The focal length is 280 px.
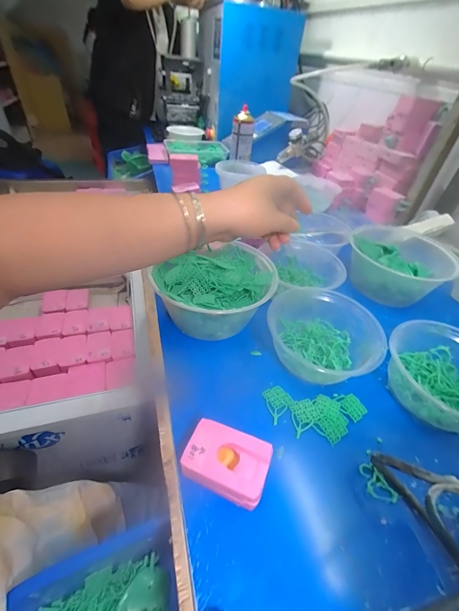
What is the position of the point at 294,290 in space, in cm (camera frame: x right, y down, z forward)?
(8.8, -2.0, 37.5)

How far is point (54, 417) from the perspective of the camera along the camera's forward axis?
0.430 m

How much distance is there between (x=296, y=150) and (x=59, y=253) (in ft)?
2.909

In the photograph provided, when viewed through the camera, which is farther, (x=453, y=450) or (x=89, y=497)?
(x=89, y=497)

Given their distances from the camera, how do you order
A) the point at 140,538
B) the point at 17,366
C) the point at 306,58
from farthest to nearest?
the point at 306,58 > the point at 17,366 > the point at 140,538

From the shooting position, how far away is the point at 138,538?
276mm

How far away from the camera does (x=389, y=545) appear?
229 mm

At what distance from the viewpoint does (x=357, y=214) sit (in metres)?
0.760

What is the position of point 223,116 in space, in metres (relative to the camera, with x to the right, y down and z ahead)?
(-0.021, -0.690, 1.024)

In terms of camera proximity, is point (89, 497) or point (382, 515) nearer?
point (382, 515)

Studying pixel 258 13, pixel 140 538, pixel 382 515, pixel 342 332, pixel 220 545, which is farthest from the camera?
pixel 258 13

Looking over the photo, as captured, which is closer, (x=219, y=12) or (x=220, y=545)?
(x=220, y=545)

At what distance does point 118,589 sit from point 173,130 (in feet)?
3.924

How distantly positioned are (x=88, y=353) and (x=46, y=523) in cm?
26.2

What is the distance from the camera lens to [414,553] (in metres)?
0.226

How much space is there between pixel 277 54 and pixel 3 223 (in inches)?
42.51

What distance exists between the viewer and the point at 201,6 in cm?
97.4

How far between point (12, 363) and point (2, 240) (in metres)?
0.374

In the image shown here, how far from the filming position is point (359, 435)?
0.295 metres

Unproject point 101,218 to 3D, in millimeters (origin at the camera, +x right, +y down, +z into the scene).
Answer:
(-113, -77, 249)

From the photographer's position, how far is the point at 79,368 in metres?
0.523

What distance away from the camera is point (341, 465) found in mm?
272

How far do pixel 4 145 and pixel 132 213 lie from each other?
1.783m
